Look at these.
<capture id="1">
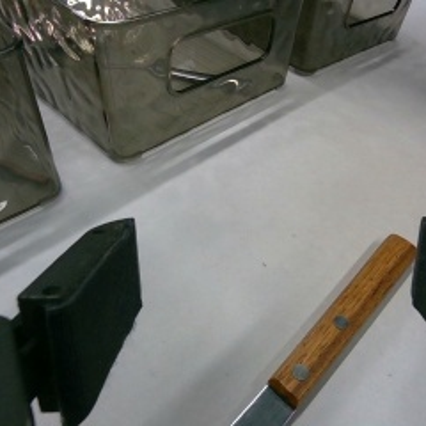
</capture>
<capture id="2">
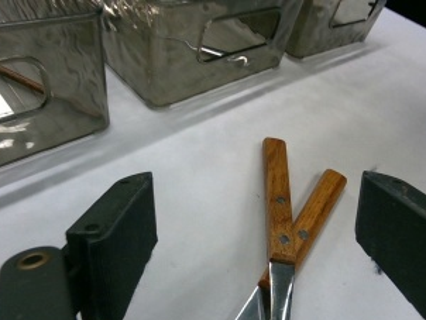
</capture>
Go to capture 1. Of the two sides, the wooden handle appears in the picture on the right.
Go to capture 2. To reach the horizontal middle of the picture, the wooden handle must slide left.
